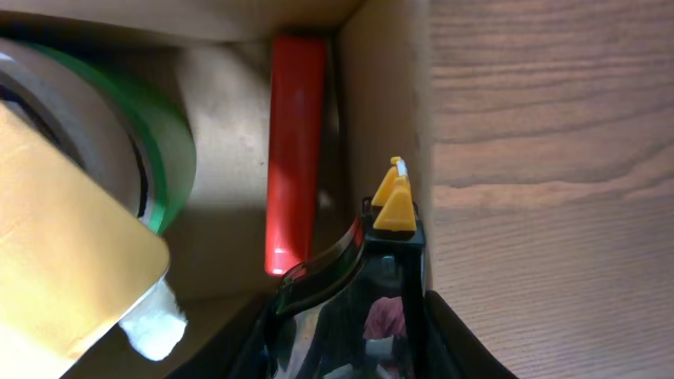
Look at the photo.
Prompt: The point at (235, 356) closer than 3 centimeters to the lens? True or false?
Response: False

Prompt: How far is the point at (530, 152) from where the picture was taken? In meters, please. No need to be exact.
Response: About 0.20 meters from the camera.

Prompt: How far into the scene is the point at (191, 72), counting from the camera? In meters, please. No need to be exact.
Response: Estimated at 0.16 meters.

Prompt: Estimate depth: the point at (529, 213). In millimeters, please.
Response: Close to 216 millimeters.

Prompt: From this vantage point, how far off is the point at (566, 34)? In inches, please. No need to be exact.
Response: About 7 inches from the camera.

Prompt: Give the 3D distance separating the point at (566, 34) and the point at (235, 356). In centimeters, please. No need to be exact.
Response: I get 23 centimeters.

